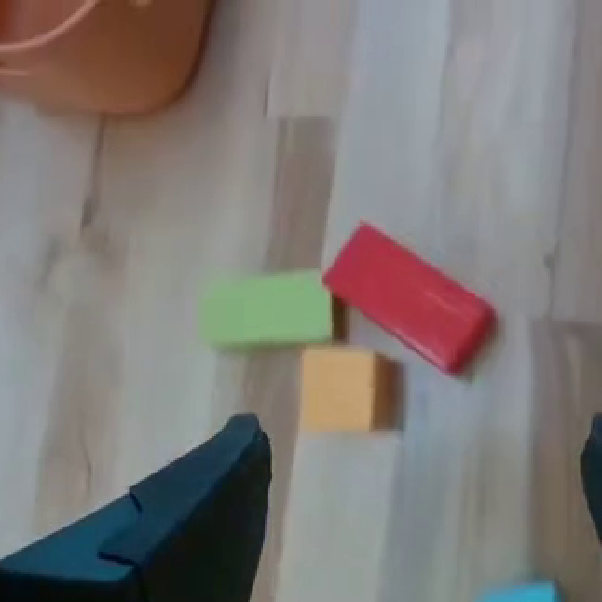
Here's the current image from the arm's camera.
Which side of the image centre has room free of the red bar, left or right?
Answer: Left
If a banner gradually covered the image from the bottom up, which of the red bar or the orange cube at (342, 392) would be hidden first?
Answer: The orange cube
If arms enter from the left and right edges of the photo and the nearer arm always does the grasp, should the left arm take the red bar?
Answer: No
